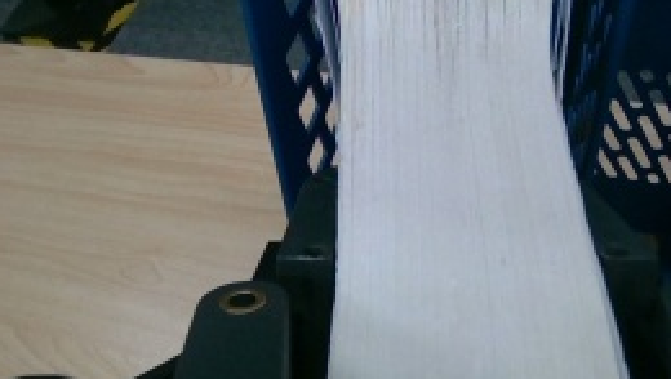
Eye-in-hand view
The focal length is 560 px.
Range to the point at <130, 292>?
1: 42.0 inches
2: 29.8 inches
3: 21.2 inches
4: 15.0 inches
4: 15.0 inches
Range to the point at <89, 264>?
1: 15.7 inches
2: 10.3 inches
1: 15.7 inches
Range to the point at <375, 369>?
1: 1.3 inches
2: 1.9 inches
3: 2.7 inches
3: 2.7 inches
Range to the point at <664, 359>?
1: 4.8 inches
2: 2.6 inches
2: 2.6 inches
